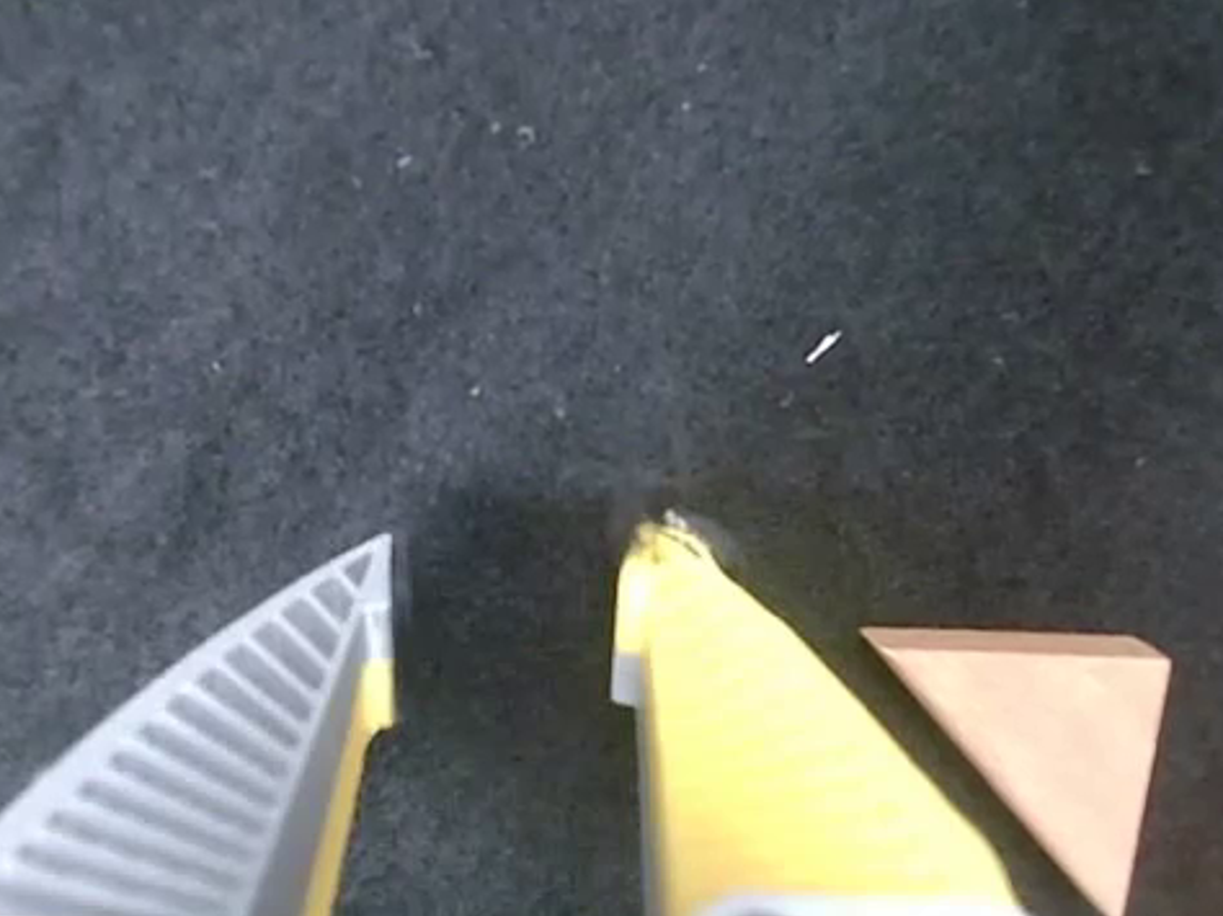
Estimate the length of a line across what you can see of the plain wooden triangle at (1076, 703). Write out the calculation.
Real size ≈ 2.4 cm
Opposite edges: (986, 781), (1147, 643)
Size in the image = sqrt((1147 - 986)^2 + (781 - 643)^2) = 212 px
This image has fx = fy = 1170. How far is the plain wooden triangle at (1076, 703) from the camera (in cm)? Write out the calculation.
Depth = focal length * real size / size in the image = 1170 * 2.4 / 212 = 13.2 cm
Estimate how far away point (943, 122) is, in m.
0.12
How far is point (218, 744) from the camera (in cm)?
9.6
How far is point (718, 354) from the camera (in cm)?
12.9
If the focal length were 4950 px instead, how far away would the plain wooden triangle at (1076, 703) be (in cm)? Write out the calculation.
Depth = focal length * real size / size in the image = 4950 * 2.4 / 212 = 56.0 cm
